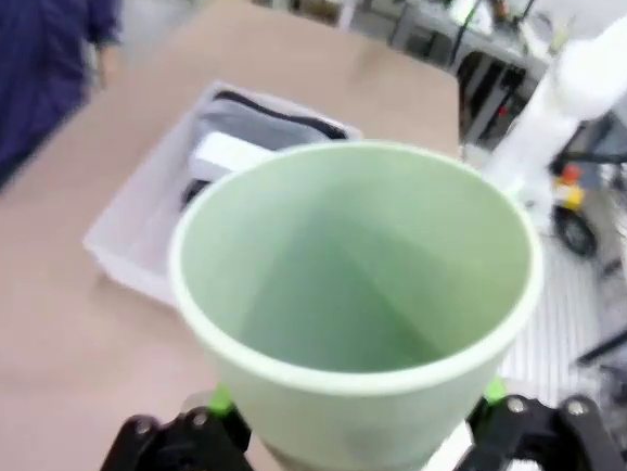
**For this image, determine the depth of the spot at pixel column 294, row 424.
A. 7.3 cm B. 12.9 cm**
A. 7.3 cm

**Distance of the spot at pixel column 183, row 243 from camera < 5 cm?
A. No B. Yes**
A. No

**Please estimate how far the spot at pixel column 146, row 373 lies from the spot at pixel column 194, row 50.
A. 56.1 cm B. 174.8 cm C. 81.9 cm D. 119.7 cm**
A. 56.1 cm

